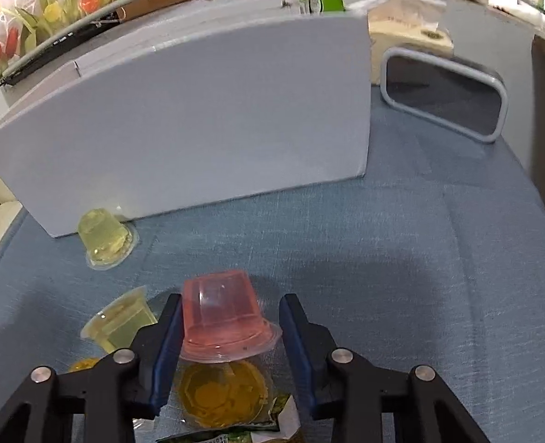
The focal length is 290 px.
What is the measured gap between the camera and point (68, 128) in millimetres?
137

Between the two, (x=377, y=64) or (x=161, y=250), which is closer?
(x=161, y=250)

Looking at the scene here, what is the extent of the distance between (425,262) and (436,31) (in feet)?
0.942

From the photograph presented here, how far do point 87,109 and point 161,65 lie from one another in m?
0.054

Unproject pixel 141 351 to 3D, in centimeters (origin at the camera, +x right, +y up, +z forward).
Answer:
(-4.0, -4.1, 7.5)

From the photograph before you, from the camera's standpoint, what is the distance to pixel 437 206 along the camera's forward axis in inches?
7.06

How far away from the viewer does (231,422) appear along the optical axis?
3.93 inches

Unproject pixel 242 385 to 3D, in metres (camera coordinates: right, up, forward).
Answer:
(-0.011, -0.073, 0.112)

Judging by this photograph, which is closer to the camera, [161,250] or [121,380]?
[121,380]

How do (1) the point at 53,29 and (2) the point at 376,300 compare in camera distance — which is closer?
(2) the point at 376,300

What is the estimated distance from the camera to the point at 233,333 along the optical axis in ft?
0.334

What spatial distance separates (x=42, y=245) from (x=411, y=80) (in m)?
0.398

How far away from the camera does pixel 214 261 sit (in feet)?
0.570

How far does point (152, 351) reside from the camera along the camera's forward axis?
0.248 ft

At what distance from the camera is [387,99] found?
0.271 m

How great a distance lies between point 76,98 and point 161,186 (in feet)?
0.279

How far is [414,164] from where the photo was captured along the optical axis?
210 millimetres

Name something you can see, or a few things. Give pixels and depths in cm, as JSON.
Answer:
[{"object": "worktop", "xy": [421, 280], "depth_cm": 14.7}, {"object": "upturned pink jelly cup", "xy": [224, 315], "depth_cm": 10.5}]
